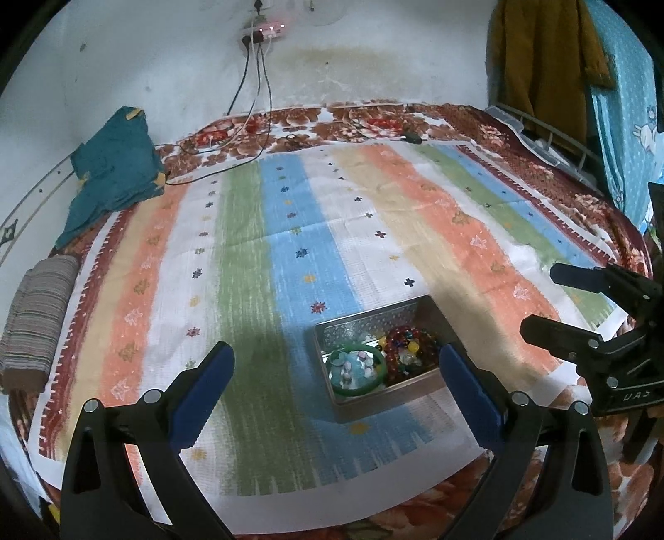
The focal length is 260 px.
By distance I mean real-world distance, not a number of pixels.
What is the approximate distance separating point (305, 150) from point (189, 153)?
44.9cm

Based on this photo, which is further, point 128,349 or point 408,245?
point 408,245

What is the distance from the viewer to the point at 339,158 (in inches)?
27.11

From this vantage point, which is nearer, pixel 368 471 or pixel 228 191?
pixel 368 471

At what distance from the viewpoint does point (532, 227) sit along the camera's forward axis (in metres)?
0.480

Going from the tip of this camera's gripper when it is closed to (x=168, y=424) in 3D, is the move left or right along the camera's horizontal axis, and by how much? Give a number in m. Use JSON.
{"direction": "left", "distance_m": 0.052}

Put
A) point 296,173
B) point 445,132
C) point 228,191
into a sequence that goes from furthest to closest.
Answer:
point 445,132, point 296,173, point 228,191

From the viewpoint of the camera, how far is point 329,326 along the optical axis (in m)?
0.264

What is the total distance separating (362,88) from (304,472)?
4.010ft

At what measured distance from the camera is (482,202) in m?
0.548

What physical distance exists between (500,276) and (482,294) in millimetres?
69

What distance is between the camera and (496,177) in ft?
2.181

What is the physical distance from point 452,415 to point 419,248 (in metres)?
0.281

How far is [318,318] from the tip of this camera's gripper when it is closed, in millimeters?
209

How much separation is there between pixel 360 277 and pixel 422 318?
0.404 ft

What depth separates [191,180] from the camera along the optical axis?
2.112 feet

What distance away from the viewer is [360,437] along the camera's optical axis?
8.67 inches

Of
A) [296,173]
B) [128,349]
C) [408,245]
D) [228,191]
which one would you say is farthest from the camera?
[296,173]

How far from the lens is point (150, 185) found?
622 millimetres

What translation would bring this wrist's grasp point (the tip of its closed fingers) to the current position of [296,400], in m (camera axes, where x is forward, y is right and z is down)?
(0.124, -0.044, 0.104)

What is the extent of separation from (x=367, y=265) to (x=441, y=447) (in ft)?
0.930

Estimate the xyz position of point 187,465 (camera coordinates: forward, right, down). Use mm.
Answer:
(186, -166, 213)

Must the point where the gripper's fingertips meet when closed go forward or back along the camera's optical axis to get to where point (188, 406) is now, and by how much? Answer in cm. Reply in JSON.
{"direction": "back", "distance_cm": 6.3}

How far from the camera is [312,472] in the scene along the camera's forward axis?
19.4 centimetres

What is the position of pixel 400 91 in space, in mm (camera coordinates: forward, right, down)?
(922, 291, -832)

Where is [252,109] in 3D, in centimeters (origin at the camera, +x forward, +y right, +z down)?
(84.7, -34.6, -67.4)

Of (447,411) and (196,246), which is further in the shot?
(196,246)
